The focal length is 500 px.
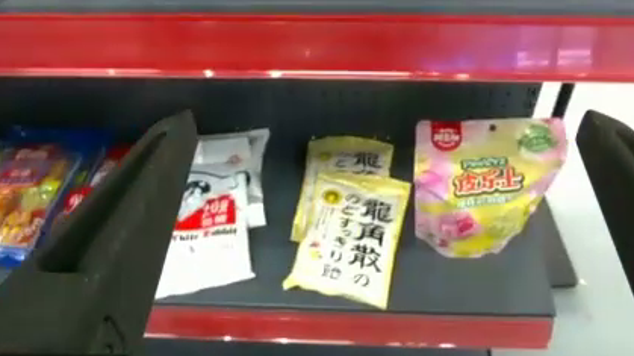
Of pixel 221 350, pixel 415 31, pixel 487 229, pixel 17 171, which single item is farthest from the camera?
pixel 221 350

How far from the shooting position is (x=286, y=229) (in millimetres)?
712

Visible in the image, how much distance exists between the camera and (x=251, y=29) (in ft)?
1.00

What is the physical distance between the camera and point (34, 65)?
331 millimetres

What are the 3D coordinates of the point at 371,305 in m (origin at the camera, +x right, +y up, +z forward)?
(0.069, -0.156, 0.624)

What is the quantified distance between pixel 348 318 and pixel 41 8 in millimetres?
471

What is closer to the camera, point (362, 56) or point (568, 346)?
point (362, 56)

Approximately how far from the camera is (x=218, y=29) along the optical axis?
307 millimetres

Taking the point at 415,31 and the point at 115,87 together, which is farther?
the point at 115,87

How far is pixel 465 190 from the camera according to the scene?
0.58 metres

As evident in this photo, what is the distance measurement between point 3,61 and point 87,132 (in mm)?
526

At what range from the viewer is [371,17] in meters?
0.30

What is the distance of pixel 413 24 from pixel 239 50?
108mm

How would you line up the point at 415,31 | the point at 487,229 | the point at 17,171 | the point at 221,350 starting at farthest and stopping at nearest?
the point at 221,350, the point at 17,171, the point at 487,229, the point at 415,31

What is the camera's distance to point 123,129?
845 mm

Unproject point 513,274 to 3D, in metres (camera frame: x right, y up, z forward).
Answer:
(0.257, -0.126, 0.644)

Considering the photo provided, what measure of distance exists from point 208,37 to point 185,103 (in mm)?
509

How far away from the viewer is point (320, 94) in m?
0.76

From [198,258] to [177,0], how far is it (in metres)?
0.42

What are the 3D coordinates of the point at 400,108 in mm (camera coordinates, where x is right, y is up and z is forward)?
(131, 107, 763)

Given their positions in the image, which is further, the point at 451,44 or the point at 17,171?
the point at 17,171

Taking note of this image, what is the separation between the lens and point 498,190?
0.58 meters

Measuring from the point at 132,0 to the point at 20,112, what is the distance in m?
0.64
